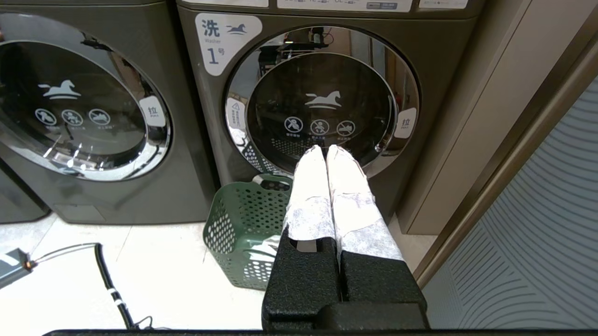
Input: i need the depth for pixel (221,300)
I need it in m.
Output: 1.054
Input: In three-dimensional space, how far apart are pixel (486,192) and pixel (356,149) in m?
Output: 0.445
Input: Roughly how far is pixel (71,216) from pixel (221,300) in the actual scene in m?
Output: 0.702
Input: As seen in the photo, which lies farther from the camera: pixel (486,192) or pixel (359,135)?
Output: pixel (359,135)
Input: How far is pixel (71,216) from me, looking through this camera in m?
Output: 1.189
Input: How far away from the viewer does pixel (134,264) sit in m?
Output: 1.134
